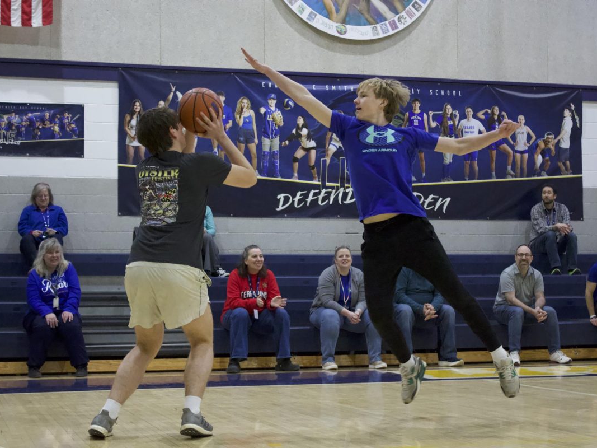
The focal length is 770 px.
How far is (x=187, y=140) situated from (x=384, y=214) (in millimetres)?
1120

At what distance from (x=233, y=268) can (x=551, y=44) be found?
584cm

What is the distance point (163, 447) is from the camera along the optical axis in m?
3.40

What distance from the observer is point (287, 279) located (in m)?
9.43

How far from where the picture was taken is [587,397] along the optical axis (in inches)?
196

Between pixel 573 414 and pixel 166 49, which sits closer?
pixel 573 414

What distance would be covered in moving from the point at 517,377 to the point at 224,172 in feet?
6.35

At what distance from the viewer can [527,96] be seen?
1124 cm

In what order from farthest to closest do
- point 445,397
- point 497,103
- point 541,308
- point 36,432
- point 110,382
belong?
point 497,103 → point 541,308 → point 110,382 → point 445,397 → point 36,432

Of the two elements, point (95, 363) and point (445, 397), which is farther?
point (95, 363)

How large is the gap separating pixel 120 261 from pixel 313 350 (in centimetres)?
275

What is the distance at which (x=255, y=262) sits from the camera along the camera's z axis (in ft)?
27.0

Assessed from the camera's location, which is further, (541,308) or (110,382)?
(541,308)

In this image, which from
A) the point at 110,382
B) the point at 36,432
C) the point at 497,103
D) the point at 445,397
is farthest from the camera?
the point at 497,103

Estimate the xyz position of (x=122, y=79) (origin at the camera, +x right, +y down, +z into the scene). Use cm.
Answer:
(-229, -187, 1003)

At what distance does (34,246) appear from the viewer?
29.8 ft

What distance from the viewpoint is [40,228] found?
925cm

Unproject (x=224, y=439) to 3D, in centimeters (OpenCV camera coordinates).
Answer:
(-34, 100, 358)

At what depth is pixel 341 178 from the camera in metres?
10.6

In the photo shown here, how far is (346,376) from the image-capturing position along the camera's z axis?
7.04 metres

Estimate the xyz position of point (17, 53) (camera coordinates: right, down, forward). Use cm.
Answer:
(-356, -216, 982)

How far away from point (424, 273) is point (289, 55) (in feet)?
22.9

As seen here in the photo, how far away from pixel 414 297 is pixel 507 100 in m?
4.03
